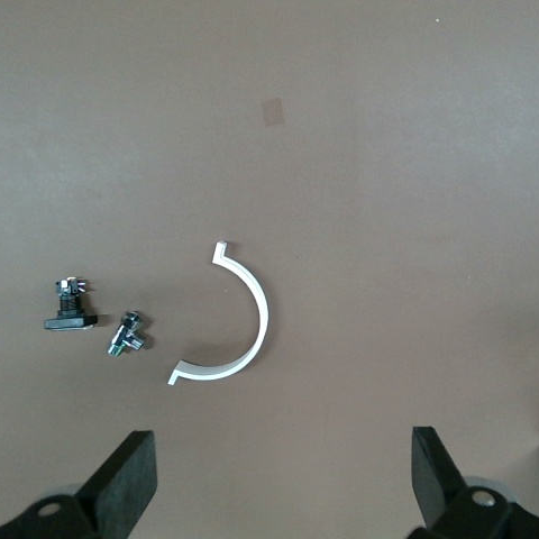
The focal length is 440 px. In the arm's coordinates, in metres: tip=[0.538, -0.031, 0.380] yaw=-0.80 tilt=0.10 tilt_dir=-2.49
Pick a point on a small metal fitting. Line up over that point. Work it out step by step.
Small metal fitting: pixel (131, 322)
Going straight down, the gripper lands at: (308, 266)
Error right in the image ≈ -0.225 m
Error up in the image ≈ -0.067 m
Image right, in the arm's axes = (cos(yaw), sin(yaw)) = (cos(-0.80), sin(-0.80)) = (0.697, -0.717)
Image up, in the arm's axes = (-sin(yaw), cos(yaw)) = (0.717, 0.697)
Move = error right * image right + error up * image up = -0.225 * (0.697, -0.717) + (-0.067) * (0.717, 0.697) = (-0.205, 0.115) m
Goal = tip + move = (0.538, -0.031) + (-0.205, 0.115) = (0.333, 0.084) m
Distance to move = sqrt((-0.205)^2 + 0.115^2) = 0.235 m
Lined up before the move (within 0.02 m)? 0.235 >= 0.02, so no
